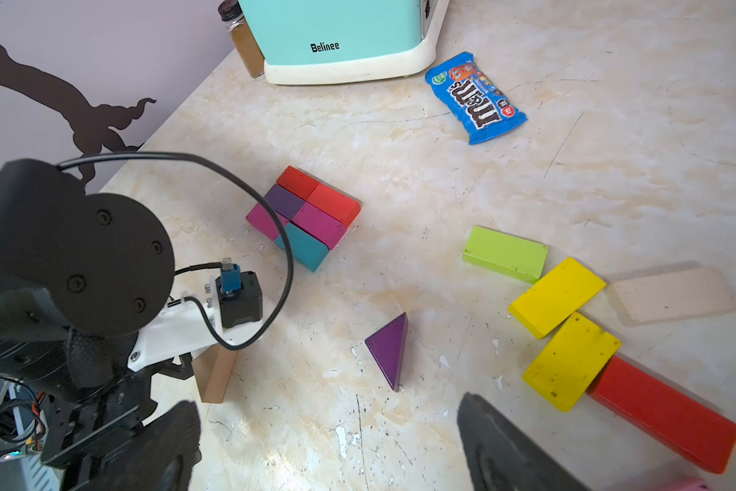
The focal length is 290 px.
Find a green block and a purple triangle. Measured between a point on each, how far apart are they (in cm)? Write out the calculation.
Green block: pixel (506, 253), depth: about 25.2 cm
Purple triangle: pixel (390, 347), depth: about 23.5 cm
Offset in the image plane: about 12.7 cm
Depth offset = 25.2 - 23.5 = 1.7 cm
Total distance = sqrt(offset in the image plane^2 + depth offset^2) = sqrt(12.7^2 + 1.7^2) = 12.8 cm
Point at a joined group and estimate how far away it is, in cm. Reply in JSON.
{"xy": [304, 214], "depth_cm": 34.4}
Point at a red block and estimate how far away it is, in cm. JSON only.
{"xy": [661, 412], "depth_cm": 18.1}
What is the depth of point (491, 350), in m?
0.237
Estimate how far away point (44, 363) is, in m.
0.159
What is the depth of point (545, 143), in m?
0.300
